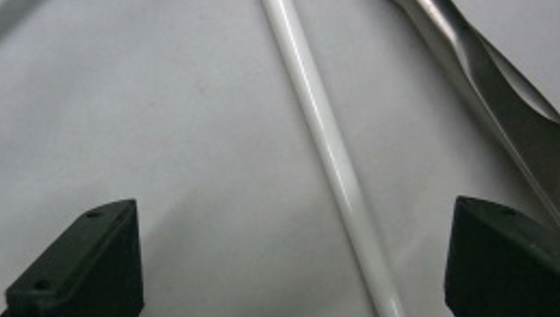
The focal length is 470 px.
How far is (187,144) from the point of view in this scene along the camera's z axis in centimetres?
12.2

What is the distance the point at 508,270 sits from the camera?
80 millimetres

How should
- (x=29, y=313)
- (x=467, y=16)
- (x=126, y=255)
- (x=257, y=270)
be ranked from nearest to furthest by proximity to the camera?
1. (x=29, y=313)
2. (x=126, y=255)
3. (x=257, y=270)
4. (x=467, y=16)

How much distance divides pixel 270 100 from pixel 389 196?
0.041m

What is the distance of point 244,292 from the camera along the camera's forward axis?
0.383 ft

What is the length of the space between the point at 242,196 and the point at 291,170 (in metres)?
0.015

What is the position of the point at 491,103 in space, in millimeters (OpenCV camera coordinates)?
(57, -15, 132)

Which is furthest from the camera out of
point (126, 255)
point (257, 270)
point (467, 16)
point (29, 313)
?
point (467, 16)

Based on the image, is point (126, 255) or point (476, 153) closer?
point (126, 255)

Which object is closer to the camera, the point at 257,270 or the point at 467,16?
the point at 257,270

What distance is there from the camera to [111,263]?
0.078m

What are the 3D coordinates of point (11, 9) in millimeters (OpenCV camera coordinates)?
(-69, -38, 121)

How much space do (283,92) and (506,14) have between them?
70 mm

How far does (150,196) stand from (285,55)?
52 mm

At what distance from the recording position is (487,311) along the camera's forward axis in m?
0.085

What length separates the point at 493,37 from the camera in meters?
0.140

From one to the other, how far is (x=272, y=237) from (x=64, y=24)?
7.7 cm

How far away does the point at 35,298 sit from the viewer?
60mm

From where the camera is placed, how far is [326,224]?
0.404ft

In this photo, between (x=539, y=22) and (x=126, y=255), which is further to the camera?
(x=539, y=22)

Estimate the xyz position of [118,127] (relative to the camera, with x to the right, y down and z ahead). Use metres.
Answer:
(-0.041, -0.008, 0.120)

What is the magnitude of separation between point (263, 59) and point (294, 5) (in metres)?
0.018

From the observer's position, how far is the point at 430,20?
13.1 cm
